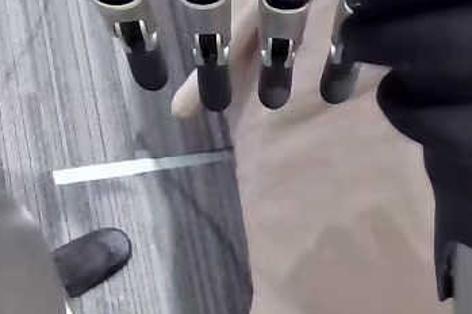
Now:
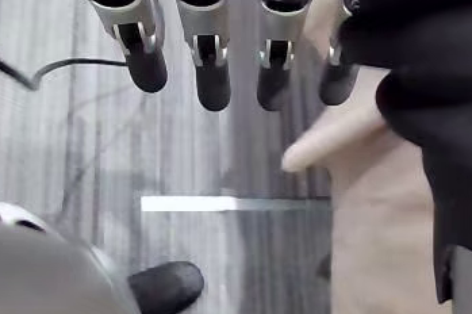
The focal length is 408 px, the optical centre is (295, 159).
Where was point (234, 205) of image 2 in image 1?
[152, 165]
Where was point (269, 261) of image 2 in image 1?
[197, 215]
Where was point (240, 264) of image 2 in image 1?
[167, 222]
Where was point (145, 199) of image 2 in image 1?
[56, 173]
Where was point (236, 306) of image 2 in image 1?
[168, 262]
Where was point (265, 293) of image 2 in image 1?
[197, 245]
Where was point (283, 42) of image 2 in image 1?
on the gripper
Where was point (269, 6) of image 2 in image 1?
on the gripper
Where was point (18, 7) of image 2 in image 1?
out of view
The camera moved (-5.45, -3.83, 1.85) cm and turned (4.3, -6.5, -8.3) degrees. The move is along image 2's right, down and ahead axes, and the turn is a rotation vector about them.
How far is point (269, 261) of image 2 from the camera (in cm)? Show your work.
Match in image 1: (197, 215)
Lens distortion: small
Without the rotation = (197, 215) rotated by (-4.3, 6.5, 8.3) degrees = (235, 234)
Disparity in x = 235 - 269 = -34 px
Pixels from centre = 235 - 295 = -60 px
Depth = (focal length * move right - pixels from centre * move ahead) / disparity = (408 * (-5.45) - (-60) * 1.85) / (-34) = (-2223.6 - (-111)) / (-34) = -2112.6 / (-34) = 62.1 cm
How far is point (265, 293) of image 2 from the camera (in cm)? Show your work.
Match in image 1: (197, 245)
Lens distortion: small
Without the rotation = (197, 245) rotated by (-4.3, 6.5, 8.3) degrees = (230, 263)
Disparity in x = 230 - 265 = -35 px
Pixels from centre = 230 - 295 = -65 px
Depth = (focal length * move right - pixels from centre * move ahead) / disparity = (408 * (-5.45) - (-65) * 1.85) / (-35) = (-2223.6 - (-120.25)) / (-35) = -2103.35 / (-35) = 60.1 cm
